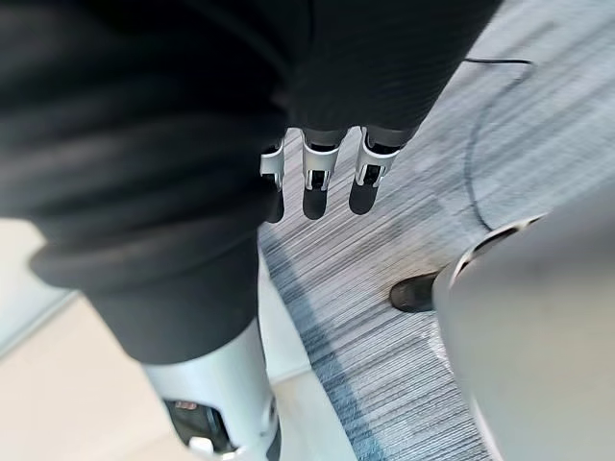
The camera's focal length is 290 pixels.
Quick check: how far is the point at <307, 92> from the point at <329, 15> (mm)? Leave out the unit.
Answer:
19
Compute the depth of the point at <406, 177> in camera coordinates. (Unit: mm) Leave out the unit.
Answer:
598
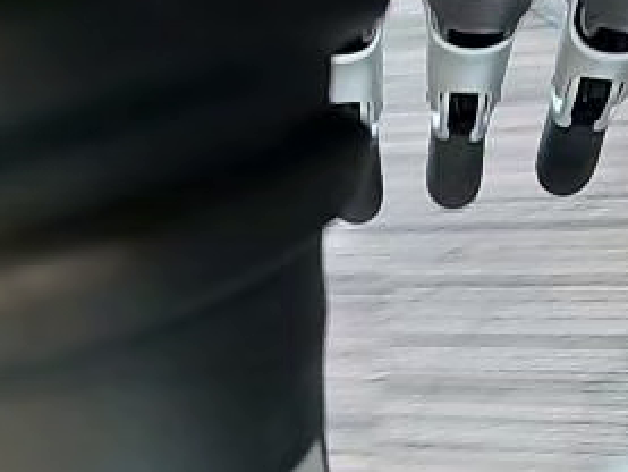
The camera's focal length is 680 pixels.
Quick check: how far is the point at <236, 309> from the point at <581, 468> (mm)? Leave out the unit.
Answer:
544
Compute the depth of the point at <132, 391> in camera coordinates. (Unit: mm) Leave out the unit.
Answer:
58
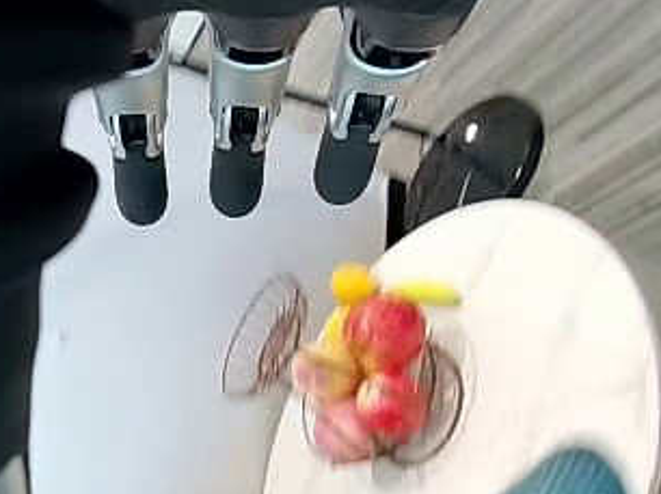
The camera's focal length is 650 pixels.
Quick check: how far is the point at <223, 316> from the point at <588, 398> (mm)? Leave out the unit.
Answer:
664
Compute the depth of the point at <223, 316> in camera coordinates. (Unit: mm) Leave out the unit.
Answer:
1136
